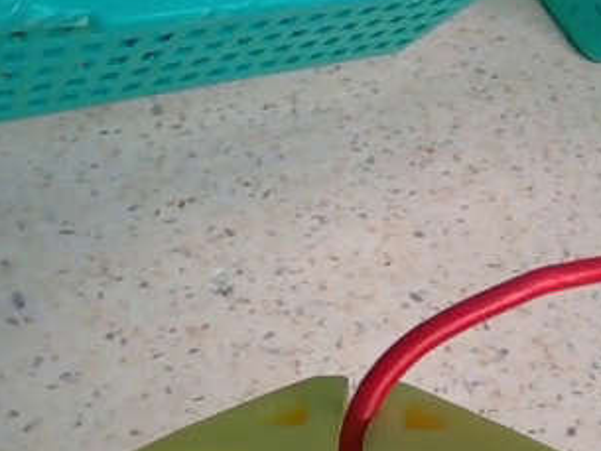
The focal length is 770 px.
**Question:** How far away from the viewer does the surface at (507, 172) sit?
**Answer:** 327 millimeters

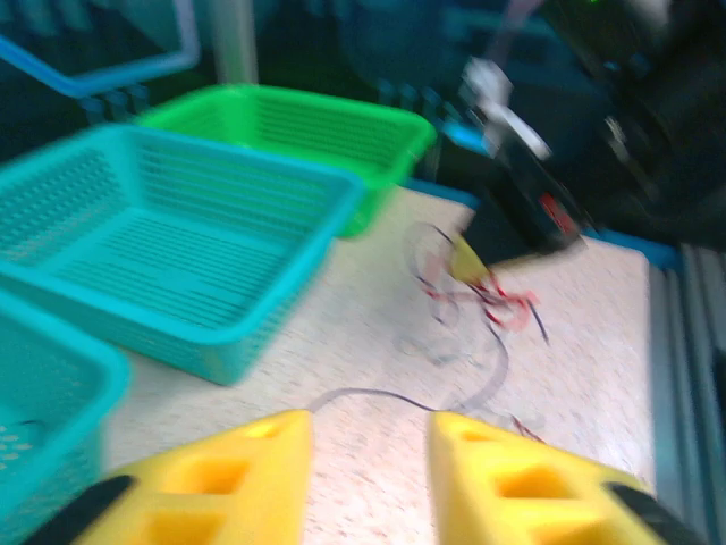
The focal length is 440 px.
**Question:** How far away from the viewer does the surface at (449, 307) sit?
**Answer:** 476 millimeters

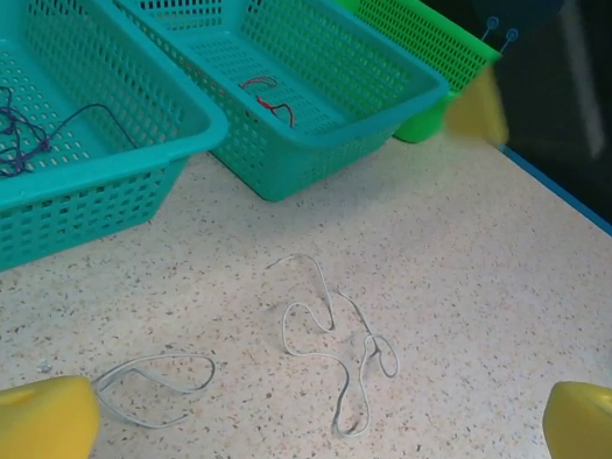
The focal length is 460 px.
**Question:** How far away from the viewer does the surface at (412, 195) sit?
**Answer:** 522 millimeters

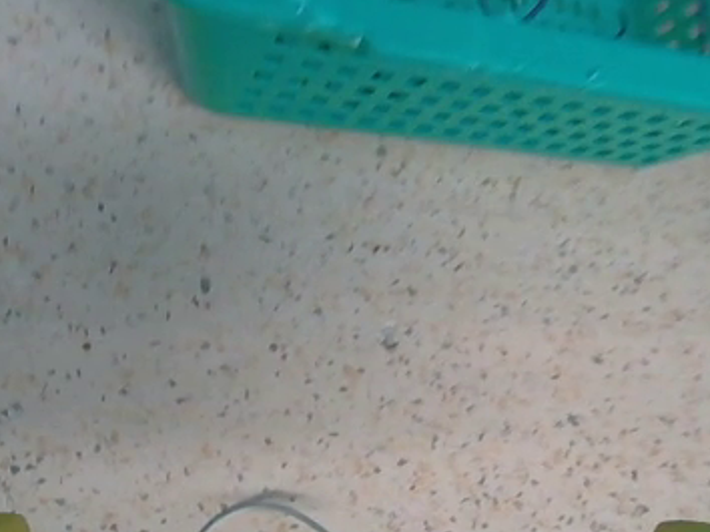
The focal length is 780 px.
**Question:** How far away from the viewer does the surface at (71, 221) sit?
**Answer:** 241 millimeters

